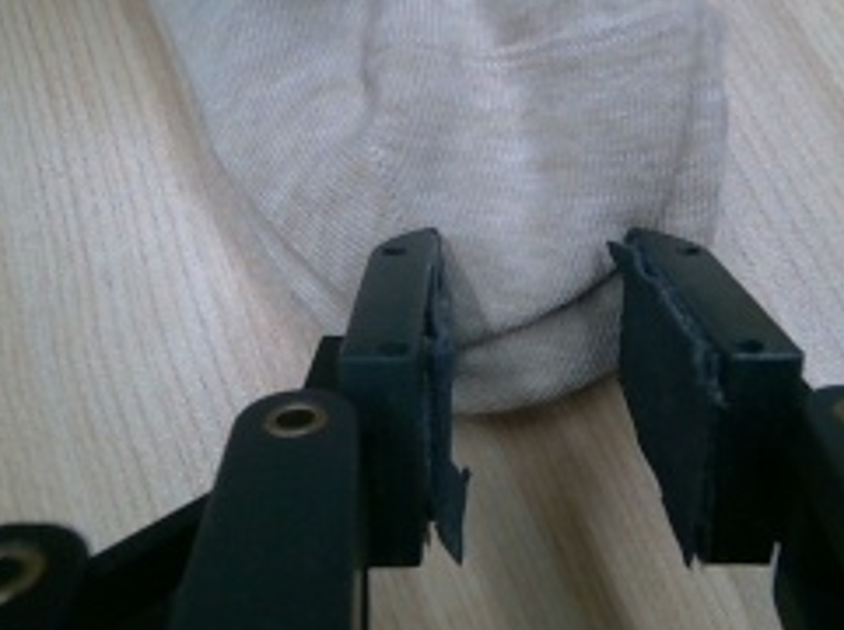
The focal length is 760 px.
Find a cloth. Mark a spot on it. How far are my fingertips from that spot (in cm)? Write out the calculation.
Where the fingertips would meet: at (528, 285), depth ≈ 11.2 cm
Cloth: at (446, 64), depth ≈ 9.8 cm
Ahead = object depth - fingertip depth = 9.8 - 11.2 = -1.4 cm
Right of the fingertips ≈ -1.2 cm
Down from the fingertips ≈ -2.9 cm
Straight-line distance = √(ahead² + right² + down²) = √((-1.4)² + (-1.2)² + (-2.9)²) = 3.4 cm
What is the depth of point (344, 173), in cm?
9.7
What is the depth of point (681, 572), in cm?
10.4
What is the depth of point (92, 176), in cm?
12.7
